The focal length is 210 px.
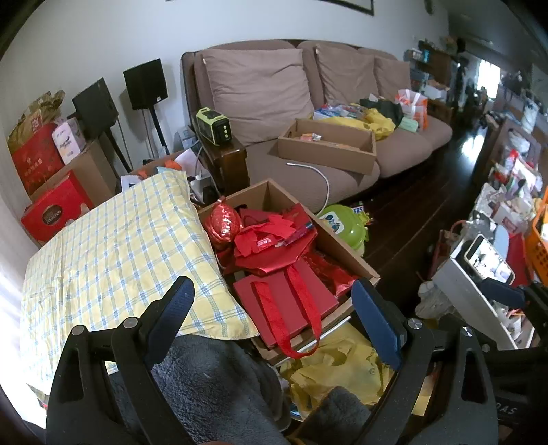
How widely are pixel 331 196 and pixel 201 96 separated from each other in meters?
0.80

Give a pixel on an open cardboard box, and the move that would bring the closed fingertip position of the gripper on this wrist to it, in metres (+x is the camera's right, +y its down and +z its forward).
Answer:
[271,191], offset (-0.003, -0.116, 0.455)

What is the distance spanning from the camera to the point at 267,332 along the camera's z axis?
267 millimetres

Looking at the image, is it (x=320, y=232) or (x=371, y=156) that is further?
(x=371, y=156)

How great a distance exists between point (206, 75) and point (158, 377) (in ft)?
3.57

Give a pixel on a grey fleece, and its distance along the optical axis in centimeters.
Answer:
[205, 376], 18.1 centimeters

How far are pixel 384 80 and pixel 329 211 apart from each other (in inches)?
50.41

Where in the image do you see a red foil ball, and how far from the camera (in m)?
(223, 224), 0.470 m

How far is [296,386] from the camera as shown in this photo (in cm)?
51.3

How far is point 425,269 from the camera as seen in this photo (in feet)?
2.77

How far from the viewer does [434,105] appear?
132.6 cm

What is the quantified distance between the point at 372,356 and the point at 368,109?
111.8 cm

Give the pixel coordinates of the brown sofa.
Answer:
(260,92)

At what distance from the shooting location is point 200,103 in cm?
94.7

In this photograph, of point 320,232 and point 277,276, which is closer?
point 277,276

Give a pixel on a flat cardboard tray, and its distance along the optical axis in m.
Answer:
(326,147), 0.705 m

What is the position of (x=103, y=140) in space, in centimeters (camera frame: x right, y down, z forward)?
(-84.7, -40.2, 75.5)

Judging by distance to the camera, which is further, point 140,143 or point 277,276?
point 140,143

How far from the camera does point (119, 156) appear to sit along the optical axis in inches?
31.48

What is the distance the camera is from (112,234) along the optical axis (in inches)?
13.65

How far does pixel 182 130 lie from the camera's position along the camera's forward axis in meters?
1.00

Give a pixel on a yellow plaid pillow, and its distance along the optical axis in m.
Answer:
[120, 257], 0.306 m

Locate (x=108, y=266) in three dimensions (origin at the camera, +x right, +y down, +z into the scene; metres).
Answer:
(-0.297, 0.082, 0.292)
